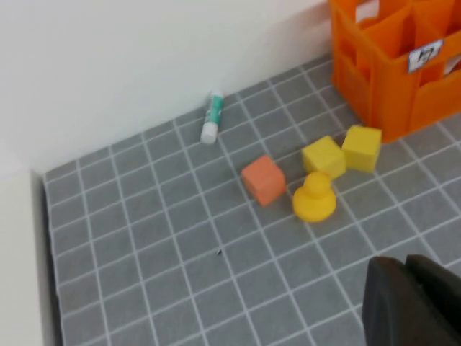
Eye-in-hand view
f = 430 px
Q1. Set the gripper width for the duck: how wide is it, in centimeters? Tell me briefly.
A1. The width of the duck is 4.7 centimeters.

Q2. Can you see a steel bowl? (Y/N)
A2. N.

